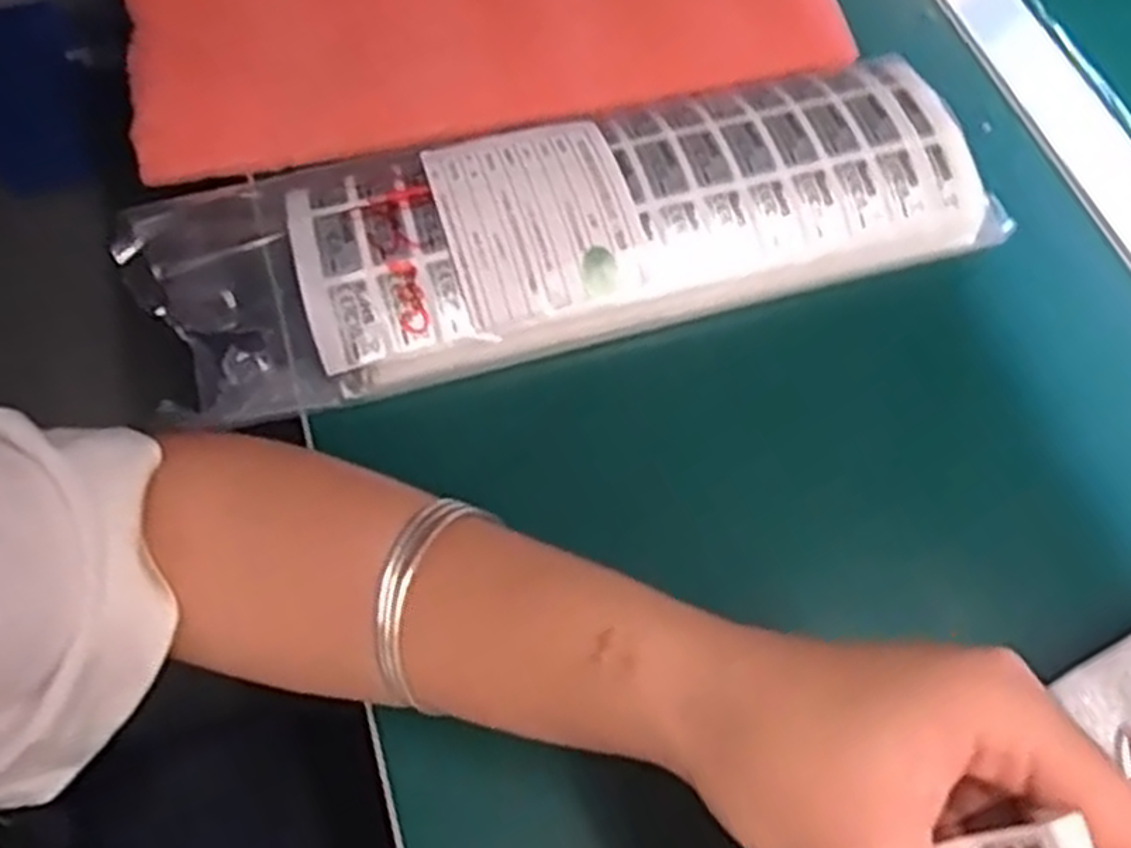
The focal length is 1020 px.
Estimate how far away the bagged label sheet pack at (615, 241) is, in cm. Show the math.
Edges: (140, 305), (969, 143)
Physical size ≈ 35.4 cm
Size in the image = sqrt((969 - 140)^2 + (305 - 143)^2) = 845 px
Distance from the camera = focal length * physical size / size in the image = 1020 * 35.4 / 845 = 42.7 cm
